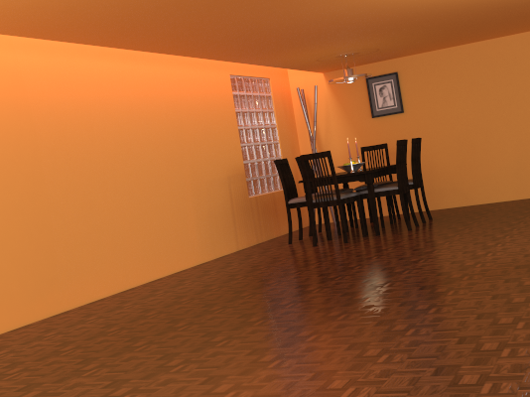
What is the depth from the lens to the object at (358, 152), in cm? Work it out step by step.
Edges: (355, 137), (361, 171)
Real size across the line of sight ~ 33.0 cm
Size in the image = sqrt((361 - 355)**2 + (171 - 137)**2) = 35 px
Focal length ~ 880 px
Depth = focal length * real size / size in the image = 880 * 33.0 / 35 = 829.7 cm
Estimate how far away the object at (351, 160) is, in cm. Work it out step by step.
Edges: (347, 138), (353, 172)
Real size across the line of sight ~ 31.8 cm
Size in the image = sqrt((353 - 347)**2 + (172 - 138)**2) = 35 px
Depth = focal length * real size / size in the image = 880 * 31.8 / 35 = 799.5 cm
